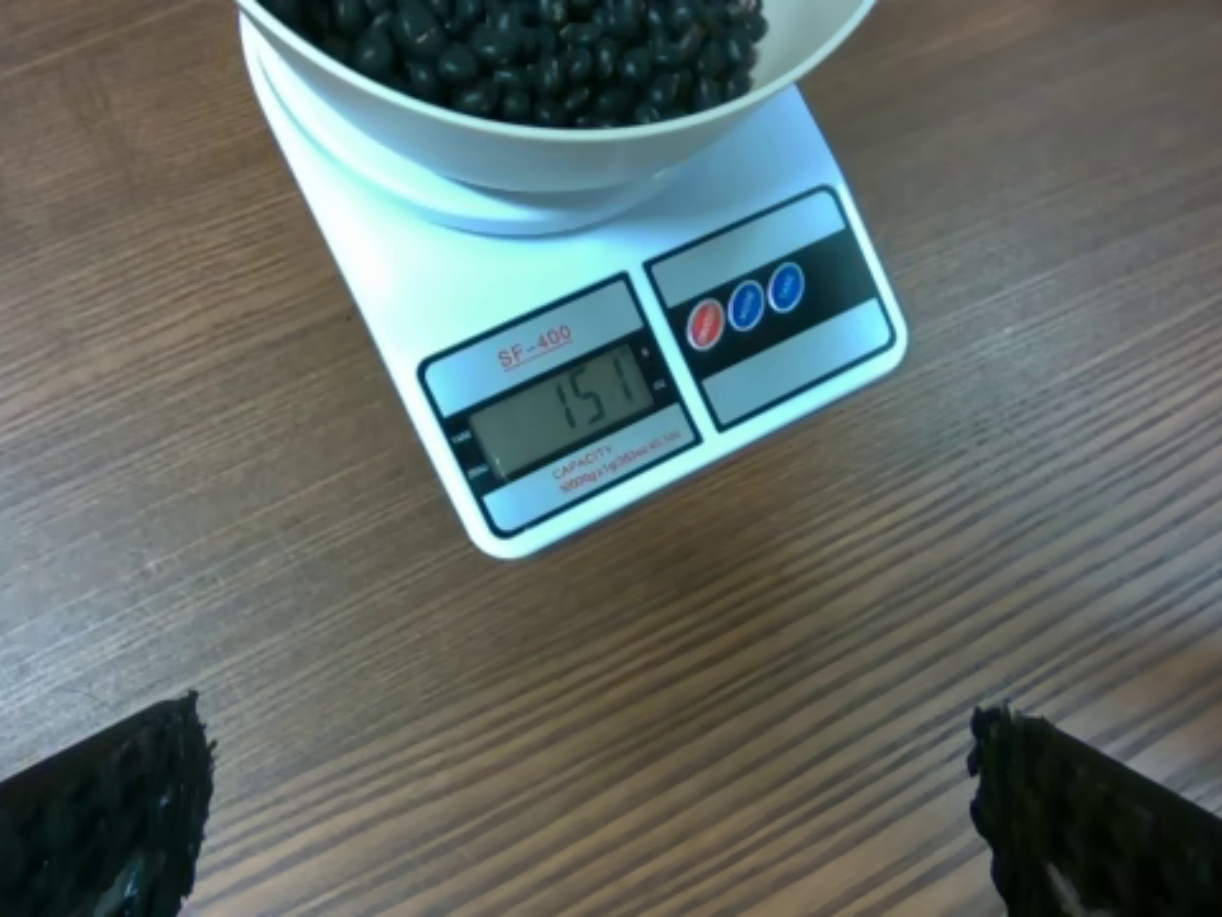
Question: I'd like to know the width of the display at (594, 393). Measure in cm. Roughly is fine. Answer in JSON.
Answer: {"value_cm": 2}

